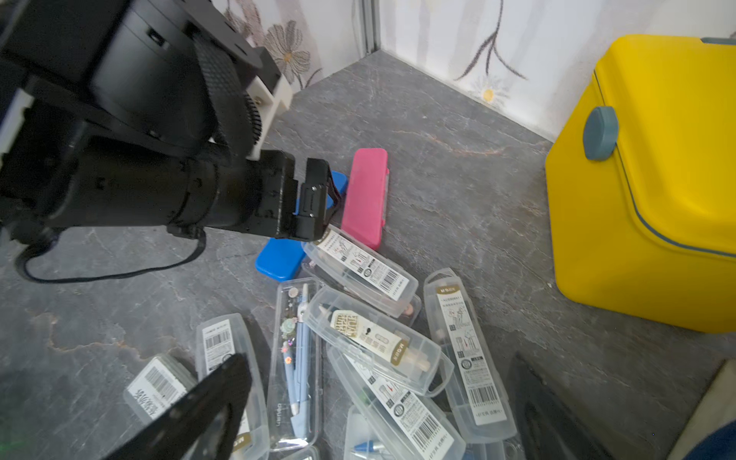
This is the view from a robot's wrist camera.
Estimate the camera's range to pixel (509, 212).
34.2 cm
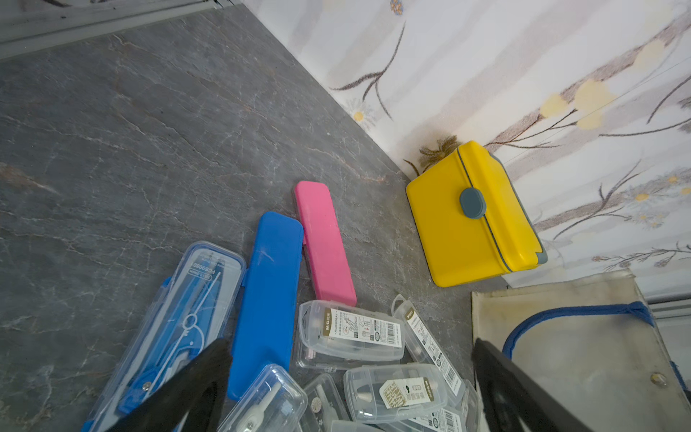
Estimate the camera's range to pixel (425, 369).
27.6 cm
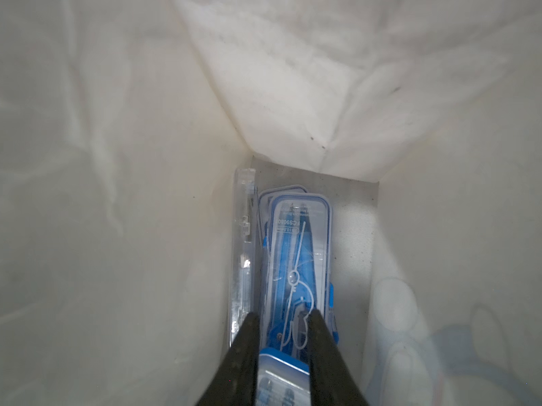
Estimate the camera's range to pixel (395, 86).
6.1 cm
